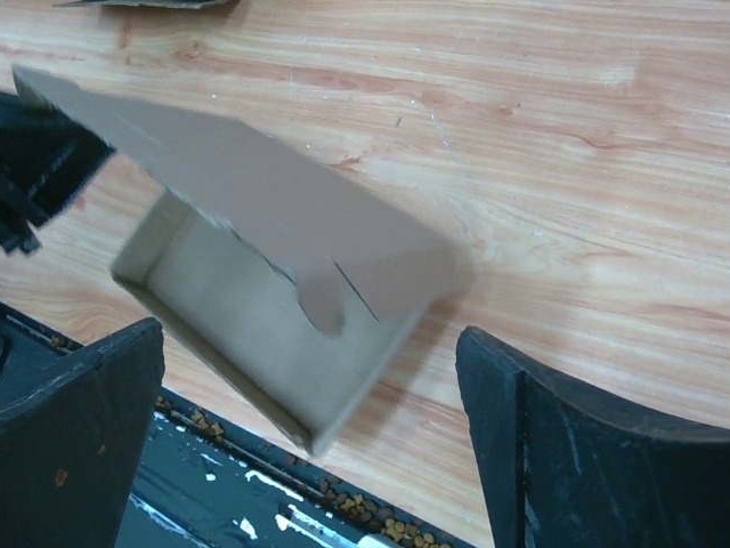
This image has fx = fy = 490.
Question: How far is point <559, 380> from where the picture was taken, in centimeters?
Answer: 9.9 centimeters

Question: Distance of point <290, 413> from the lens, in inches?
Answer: 13.1 inches

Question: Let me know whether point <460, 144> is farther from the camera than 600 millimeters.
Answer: no

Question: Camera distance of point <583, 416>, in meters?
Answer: 0.079 meters

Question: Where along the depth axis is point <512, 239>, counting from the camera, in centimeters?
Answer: 31.0 centimeters

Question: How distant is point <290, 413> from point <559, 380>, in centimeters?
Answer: 26.0 centimeters

